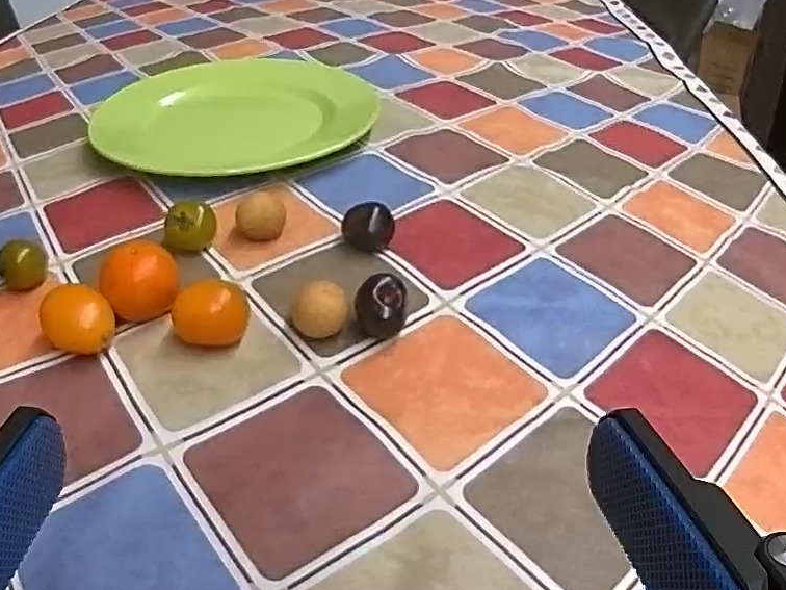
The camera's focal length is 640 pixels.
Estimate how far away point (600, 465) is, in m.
0.10
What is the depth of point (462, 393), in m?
0.26
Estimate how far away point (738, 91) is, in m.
1.81
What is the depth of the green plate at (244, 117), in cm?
47.5
